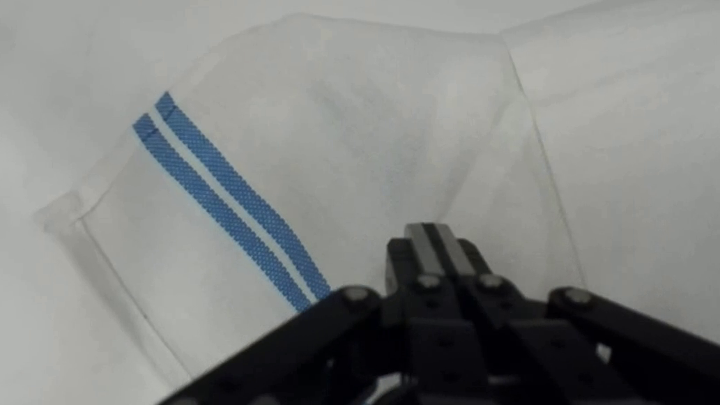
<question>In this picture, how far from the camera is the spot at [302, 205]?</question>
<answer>I'd say 0.211m.</answer>
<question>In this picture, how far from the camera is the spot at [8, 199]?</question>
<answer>I'd say 0.251m.</answer>
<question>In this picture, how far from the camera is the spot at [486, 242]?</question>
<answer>I'd say 0.190m.</answer>
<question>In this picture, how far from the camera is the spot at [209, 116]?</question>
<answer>I'd say 0.220m.</answer>
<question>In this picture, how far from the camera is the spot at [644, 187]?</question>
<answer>I'd say 0.180m.</answer>
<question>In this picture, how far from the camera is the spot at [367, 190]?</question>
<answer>I'd say 0.206m.</answer>
